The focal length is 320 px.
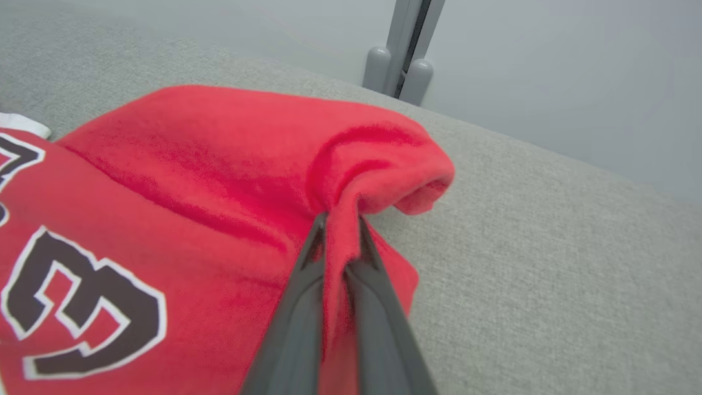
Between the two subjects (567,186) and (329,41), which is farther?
(329,41)

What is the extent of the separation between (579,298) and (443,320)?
87mm

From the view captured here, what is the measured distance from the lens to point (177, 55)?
261 millimetres

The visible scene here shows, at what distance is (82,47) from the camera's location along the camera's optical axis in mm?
250

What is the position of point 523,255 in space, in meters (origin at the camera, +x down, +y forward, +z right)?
(0.035, 0.192, 0.104)

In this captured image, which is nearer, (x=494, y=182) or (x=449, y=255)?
(x=449, y=255)

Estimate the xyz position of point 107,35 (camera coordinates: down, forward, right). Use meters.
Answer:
(-0.143, 0.266, -0.215)

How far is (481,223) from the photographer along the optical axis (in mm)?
200

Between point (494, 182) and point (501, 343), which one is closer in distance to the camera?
point (501, 343)

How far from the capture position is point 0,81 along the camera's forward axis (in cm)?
21.2

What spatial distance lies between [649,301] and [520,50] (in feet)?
1.212

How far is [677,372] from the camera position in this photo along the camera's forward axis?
0.535 feet

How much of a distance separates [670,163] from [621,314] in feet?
1.534

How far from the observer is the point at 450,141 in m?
0.250

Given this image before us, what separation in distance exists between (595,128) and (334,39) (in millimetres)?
430

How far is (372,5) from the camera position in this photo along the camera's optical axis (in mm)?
457

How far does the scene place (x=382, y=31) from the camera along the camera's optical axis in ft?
1.587

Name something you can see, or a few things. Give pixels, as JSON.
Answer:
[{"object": "red cloth", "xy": [188, 168]}]
